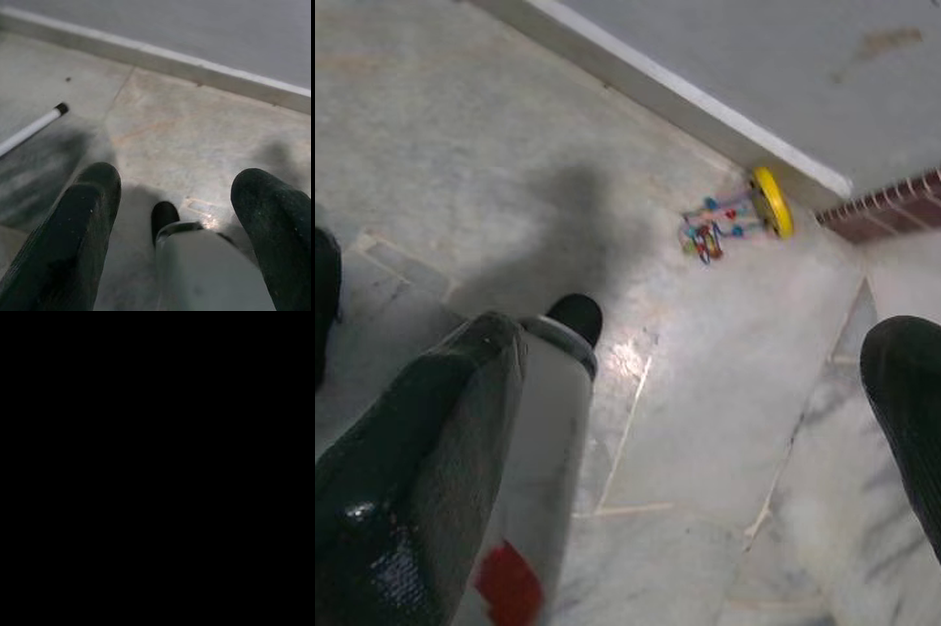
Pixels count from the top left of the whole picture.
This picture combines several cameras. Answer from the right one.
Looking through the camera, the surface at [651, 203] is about 64 cm away.
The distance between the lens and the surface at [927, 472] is 8 cm.
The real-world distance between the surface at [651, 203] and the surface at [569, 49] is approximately 19 cm.
